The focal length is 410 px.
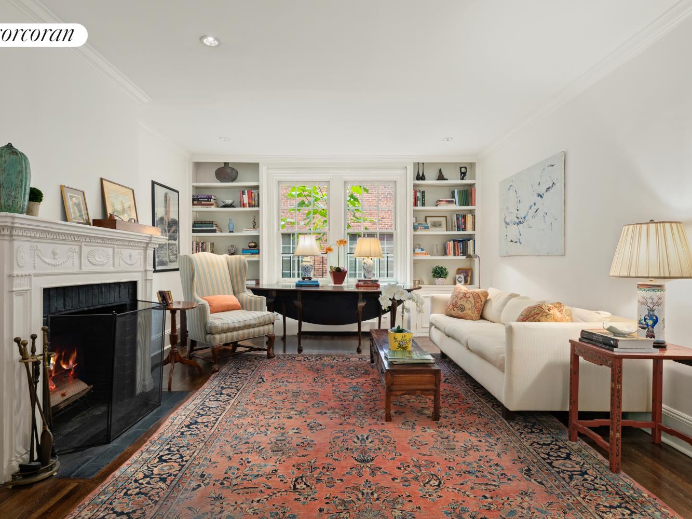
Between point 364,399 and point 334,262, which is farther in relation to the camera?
point 334,262

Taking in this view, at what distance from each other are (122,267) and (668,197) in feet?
11.4

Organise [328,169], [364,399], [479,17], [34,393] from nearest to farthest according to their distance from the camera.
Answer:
[34,393], [479,17], [364,399], [328,169]

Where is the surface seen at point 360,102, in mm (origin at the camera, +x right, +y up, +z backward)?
(129, 1400, -3661)

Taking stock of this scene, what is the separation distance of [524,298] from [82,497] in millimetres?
3388

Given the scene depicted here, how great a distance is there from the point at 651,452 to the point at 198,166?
5706 mm

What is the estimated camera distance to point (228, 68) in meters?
2.99

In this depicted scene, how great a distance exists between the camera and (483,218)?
550cm

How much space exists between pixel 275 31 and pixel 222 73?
76 cm

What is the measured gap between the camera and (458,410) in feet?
9.19

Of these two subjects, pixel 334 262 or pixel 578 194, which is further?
pixel 334 262

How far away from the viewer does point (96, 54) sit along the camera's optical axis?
2.73 metres

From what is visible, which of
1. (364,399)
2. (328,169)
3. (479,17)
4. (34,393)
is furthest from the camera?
(328,169)

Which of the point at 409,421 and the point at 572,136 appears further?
the point at 572,136

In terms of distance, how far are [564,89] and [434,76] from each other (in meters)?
1.13

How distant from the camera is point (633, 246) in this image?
2191 millimetres

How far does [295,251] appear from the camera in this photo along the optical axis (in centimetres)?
521

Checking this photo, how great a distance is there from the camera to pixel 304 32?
2.53 metres

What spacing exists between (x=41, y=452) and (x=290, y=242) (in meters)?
4.10

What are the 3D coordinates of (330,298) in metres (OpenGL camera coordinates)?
(-0.19, -0.47, -4.98)

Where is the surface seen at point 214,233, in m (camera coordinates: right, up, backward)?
(-1.79, 0.36, -5.58)

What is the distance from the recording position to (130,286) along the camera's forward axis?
3020 mm

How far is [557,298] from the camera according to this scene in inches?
142
